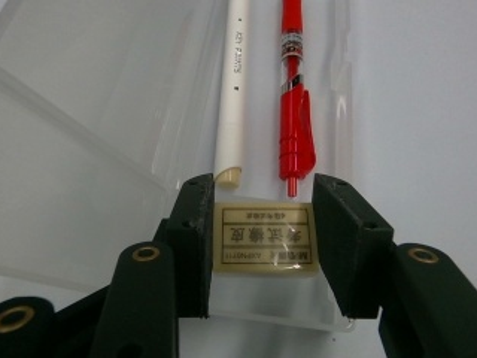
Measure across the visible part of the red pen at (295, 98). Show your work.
True span ≈ 1.5 cm
Edges: (280, 98), (309, 98)
Span in the image = 309 − 280 = 29 px
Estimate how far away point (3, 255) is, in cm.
11.8
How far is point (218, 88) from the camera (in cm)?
17.4
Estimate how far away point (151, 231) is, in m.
0.142
